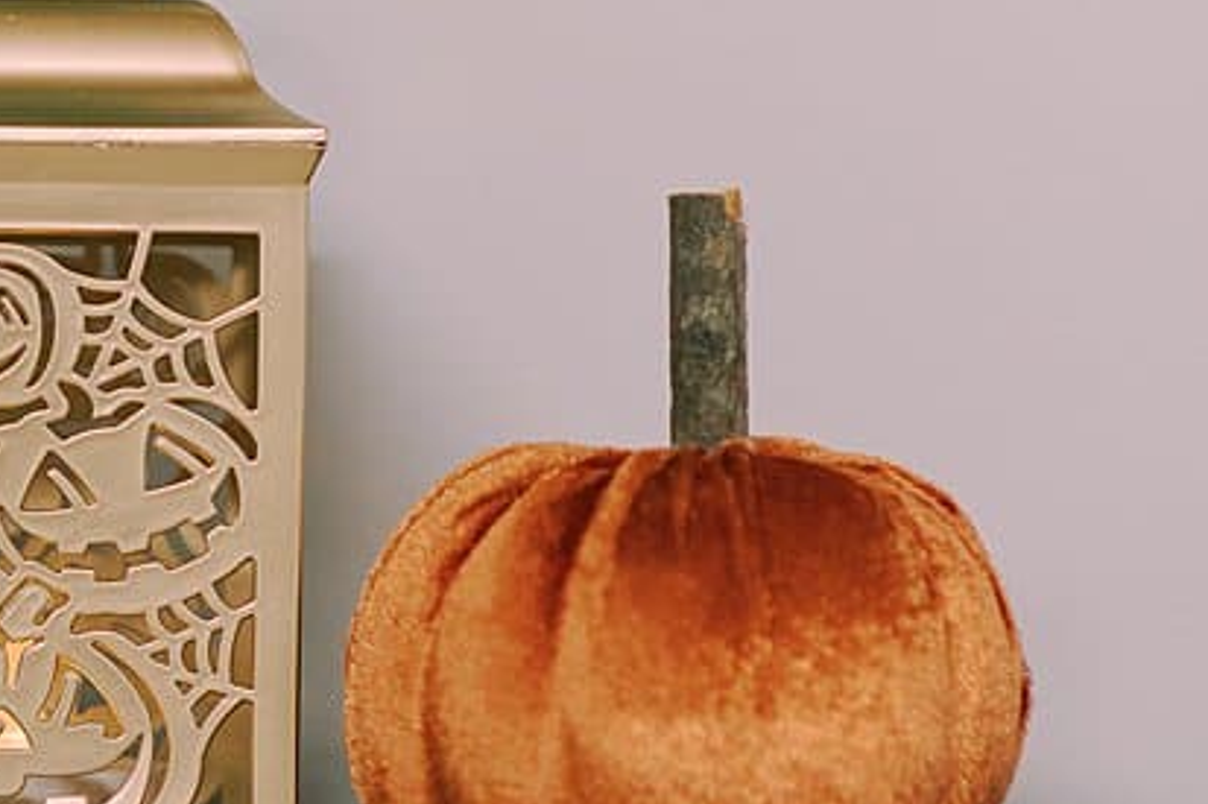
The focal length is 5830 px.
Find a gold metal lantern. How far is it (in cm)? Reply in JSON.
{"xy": [27, 434], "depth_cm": 108.5}
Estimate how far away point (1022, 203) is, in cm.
119.6
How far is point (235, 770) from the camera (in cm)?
108.4
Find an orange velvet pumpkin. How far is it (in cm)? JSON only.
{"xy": [682, 691], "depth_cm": 102.8}
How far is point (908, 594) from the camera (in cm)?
103.7
